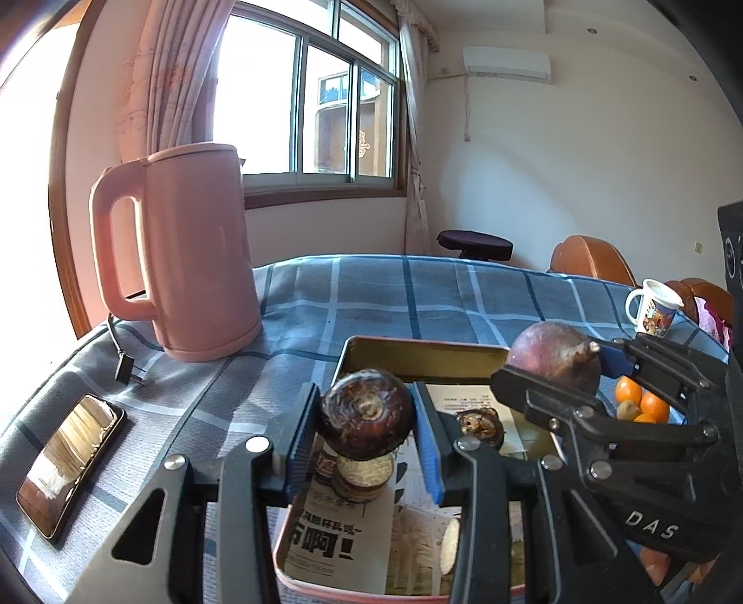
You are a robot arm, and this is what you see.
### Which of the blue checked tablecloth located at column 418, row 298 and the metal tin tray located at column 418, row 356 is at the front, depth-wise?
metal tin tray

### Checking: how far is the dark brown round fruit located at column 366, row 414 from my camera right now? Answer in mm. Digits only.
98

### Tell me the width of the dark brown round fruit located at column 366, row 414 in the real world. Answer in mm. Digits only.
37

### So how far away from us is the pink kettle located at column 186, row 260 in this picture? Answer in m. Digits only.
0.241

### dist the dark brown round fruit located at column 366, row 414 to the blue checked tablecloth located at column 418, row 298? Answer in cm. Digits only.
29.6

